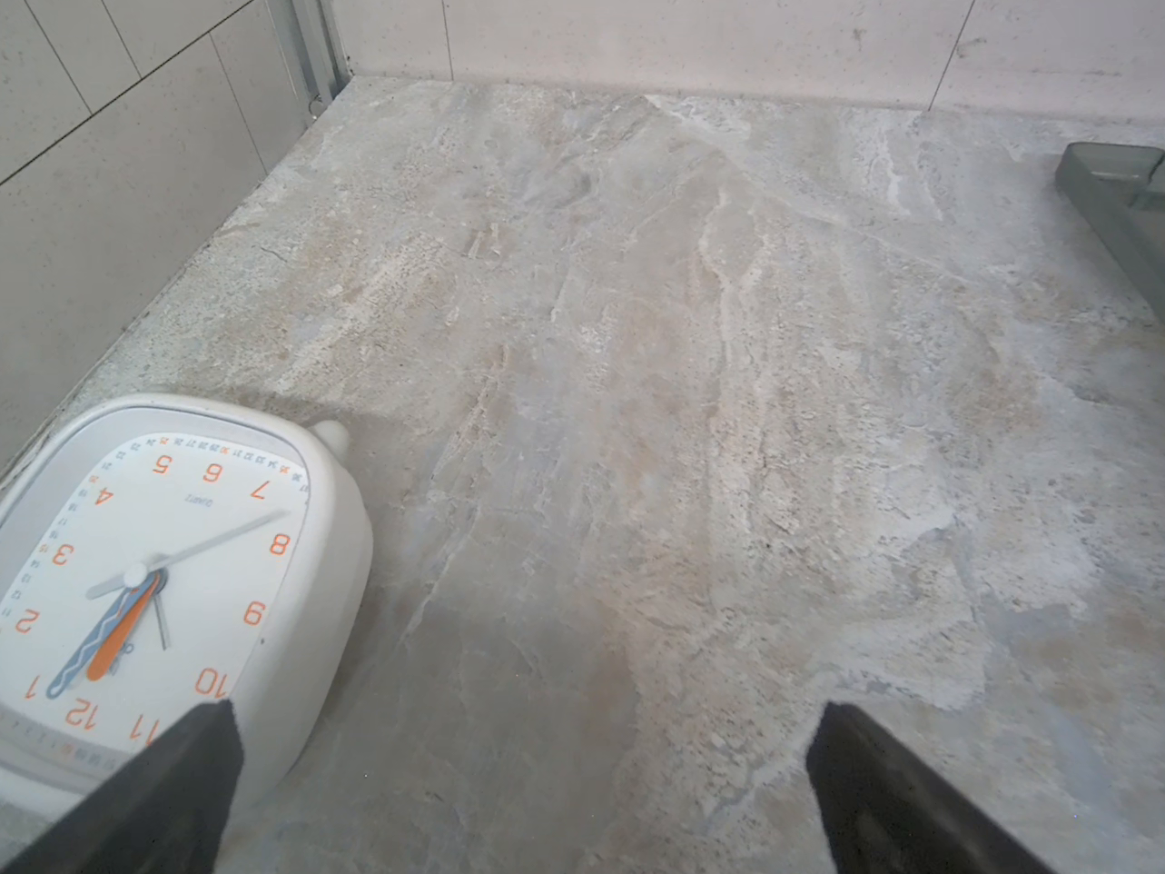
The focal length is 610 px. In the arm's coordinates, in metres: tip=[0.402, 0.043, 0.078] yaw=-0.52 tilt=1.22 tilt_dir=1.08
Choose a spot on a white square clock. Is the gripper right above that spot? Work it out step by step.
White square clock: at (133, 589)
Spot straight below the gripper: (537, 828)
Offset right in the picture ≈ -0.097 m
Offset up in the picture ≈ 0.041 m
Picture right, in the arm's axes = (cos(yaw), sin(yaw)) = (cos(-0.52), sin(-0.52)) = (0.868, -0.497)
Picture up, in the arm's axes = (-sin(yaw), cos(yaw)) = (0.497, 0.868)
Move = offset right · picture right + offset up · picture up = -0.097 · (0.868, -0.497) + 0.041 · (0.497, 0.868) = (-0.064, 0.084) m
Goal = tip + move = (0.402, 0.043) + (-0.064, 0.084) = (0.338, 0.127) m
Distance to move = √((-0.064)² + 0.084²) = 0.106 m
Lined up (within 0.02 m)? 0.106 ≥ 0.02, so no
